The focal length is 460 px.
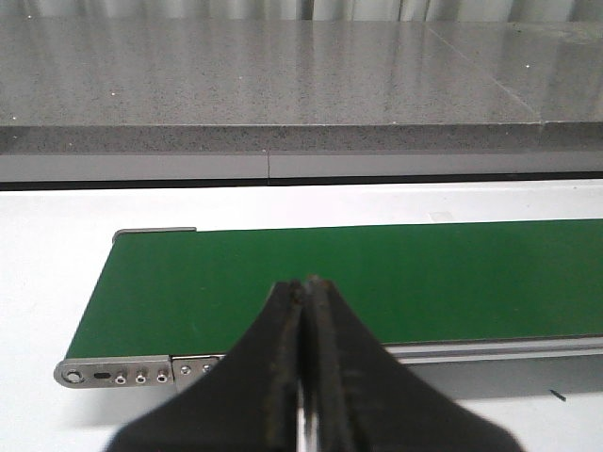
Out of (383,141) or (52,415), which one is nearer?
(52,415)

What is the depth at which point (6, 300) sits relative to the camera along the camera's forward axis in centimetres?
46.9

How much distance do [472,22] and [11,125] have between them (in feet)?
3.400

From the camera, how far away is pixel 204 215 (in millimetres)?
602

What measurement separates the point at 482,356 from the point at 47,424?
0.341 meters

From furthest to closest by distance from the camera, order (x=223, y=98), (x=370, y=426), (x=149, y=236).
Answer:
1. (x=223, y=98)
2. (x=149, y=236)
3. (x=370, y=426)

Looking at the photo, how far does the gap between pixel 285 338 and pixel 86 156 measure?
617 millimetres

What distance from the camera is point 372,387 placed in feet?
0.234

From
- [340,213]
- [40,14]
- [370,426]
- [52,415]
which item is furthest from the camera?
[40,14]

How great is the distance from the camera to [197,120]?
620 mm

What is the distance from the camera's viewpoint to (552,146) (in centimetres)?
65.4

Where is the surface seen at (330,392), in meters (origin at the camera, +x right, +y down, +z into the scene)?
(0.005, 0.030, 0.076)

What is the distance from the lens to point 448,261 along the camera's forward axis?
43.0 cm

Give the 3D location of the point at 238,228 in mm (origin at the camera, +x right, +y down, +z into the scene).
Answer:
(-80, 29, 581)

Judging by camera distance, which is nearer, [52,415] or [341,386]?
[341,386]

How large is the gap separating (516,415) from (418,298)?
0.388 ft

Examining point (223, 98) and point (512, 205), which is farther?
point (223, 98)

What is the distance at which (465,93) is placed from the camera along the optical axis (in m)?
0.723

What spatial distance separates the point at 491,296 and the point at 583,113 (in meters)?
0.416

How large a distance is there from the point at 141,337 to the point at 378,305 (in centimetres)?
18.7

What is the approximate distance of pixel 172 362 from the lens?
336 millimetres

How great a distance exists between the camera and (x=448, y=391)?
392 mm

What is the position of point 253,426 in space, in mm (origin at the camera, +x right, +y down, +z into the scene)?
(-6, 29, 61)
